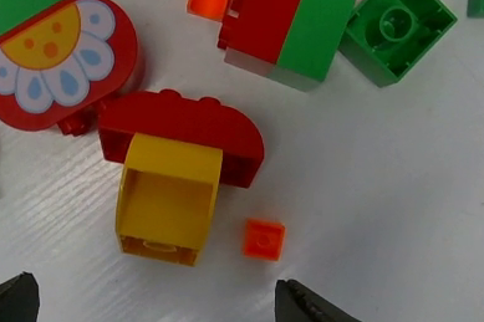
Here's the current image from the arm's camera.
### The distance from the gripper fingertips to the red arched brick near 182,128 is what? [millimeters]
64

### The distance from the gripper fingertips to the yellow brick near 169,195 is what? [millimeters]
37

